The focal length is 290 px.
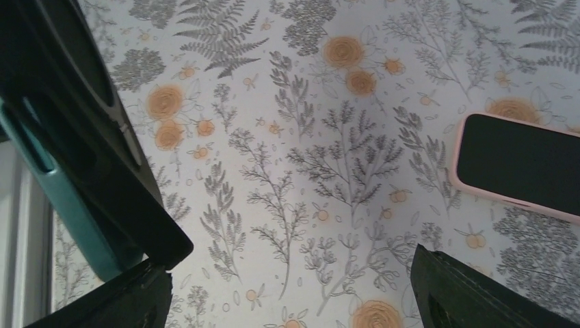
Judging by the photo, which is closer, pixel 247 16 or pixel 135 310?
pixel 135 310

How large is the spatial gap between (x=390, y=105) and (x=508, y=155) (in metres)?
0.107

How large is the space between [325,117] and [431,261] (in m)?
0.214

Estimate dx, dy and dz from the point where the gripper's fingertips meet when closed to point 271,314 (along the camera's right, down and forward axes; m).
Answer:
(-0.018, 0.086, 0.141)

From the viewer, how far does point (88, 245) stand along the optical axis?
8.6 centimetres

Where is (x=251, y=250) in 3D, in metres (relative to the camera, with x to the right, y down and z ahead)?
(-0.034, 0.072, 0.254)

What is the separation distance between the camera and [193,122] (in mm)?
299

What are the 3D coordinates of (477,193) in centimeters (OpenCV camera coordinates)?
(15.9, 2.2, 24.8)

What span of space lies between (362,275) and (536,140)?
7.39 inches

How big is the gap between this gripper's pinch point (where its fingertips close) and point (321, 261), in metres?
0.158

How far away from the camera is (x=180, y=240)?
0.296 feet

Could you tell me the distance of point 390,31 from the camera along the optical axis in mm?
310

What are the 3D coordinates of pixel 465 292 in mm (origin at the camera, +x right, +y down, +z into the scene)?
(42, 31, 71)

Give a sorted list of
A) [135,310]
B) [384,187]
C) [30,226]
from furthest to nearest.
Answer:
[30,226] → [384,187] → [135,310]

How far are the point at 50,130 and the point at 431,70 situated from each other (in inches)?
12.20

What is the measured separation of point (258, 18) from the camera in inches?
13.10

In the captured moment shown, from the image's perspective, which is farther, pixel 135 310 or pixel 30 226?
pixel 30 226

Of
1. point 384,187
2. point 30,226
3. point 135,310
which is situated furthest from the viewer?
point 30,226

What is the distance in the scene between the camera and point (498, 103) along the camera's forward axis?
273 mm

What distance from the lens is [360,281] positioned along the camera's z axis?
0.779 ft

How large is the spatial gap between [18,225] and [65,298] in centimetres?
9.2

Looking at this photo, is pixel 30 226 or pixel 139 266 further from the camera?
pixel 30 226

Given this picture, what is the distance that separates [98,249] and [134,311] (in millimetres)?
24

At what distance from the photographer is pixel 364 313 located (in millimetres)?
230

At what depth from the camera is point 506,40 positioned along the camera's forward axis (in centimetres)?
29.3

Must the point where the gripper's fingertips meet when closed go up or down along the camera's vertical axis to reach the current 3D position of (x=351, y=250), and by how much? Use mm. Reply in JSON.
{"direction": "down", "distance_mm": 36}

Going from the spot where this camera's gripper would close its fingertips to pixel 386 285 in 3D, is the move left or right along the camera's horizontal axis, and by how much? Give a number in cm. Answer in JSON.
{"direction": "right", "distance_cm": 7.5}
